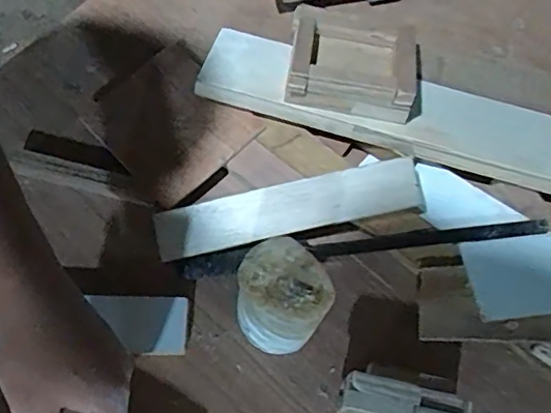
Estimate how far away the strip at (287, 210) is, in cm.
48.3
